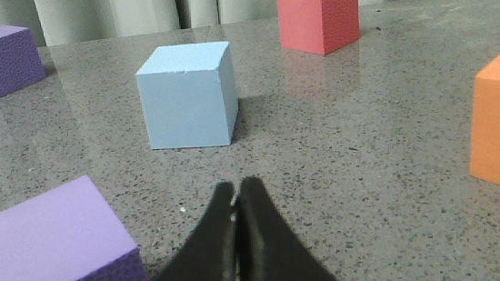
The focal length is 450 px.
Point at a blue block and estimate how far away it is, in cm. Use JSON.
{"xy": [185, 81], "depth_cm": 30.7}
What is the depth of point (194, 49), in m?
0.345
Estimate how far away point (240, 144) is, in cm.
32.5
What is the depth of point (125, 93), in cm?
44.4
